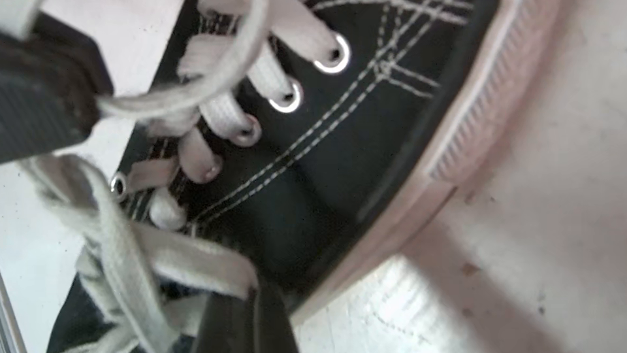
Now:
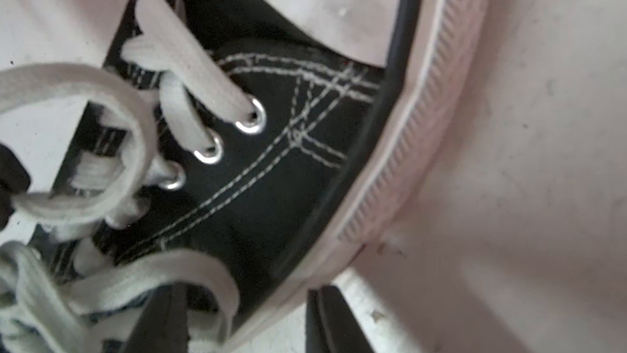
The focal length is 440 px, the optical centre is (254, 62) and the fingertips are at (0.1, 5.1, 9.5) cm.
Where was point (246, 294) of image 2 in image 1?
[331, 244]
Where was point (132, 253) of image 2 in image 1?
[208, 214]
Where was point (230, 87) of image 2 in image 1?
[313, 22]
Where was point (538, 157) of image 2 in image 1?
out of view
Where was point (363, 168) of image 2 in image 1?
[457, 96]
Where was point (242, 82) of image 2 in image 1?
[325, 17]
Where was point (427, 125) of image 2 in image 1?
[524, 48]
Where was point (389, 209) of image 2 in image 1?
[484, 143]
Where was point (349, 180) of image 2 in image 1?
[442, 110]
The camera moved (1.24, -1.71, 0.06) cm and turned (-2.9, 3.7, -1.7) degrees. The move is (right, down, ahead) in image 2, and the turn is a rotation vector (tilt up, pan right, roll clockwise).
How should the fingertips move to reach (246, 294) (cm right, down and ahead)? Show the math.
Same point in image 1: (331, 244)
Lens distortion: small
Without the rotation = (331, 244) rotated by (2.9, -3.7, 1.7) degrees = (296, 219)
Parallax in y = 219 - 294 = -75 px
Pixels from centre = 219 - 62 = 157 px
Depth = (focal length * move down - pixels from centre * move ahead) / parallax = (440 * (-1.71) - 157 * 0.06) / (-75) = (-752.4 - 9.42) / (-75) = -761.82 / (-75) = 10.2 cm
Right of the camera ~ -0.2 cm
Down from the camera ~ 5.0 cm
Offset = (right, down, depth) - fingertips = (-0.2, 5.0, 10.2) - (0.1, 5.1, 9.5) = (-0.3, -0.1, 0.7) cm
Between the fingers? maybe
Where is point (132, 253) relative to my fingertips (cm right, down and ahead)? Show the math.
Same point in image 1: (208, 214)
Lens distortion: small
Without the rotation = (208, 214) rotated by (2.9, -3.7, 1.7) degrees = (176, 189)
Parallax in y = 189 - 253 = -64 px
Pixels from centre = 189 - 62 = 127 px
Depth = (focal length * move down - pixels from centre * move ahead) / parallax = (440 * (-1.71) - 127 * 0.06) / (-64) = (-752.4 - 7.62) / (-64) = -760.02 / (-64) = 11.9 cm
Right of the camera ~ -3.3 cm
Down from the camera ~ 4.8 cm
Offset = (right, down, depth) - fingertips = (-3.3, 4.8, 11.9) - (0.1, 5.1, 9.5) = (-3.4, -0.3, 2.4) cm
Between the fingers? no
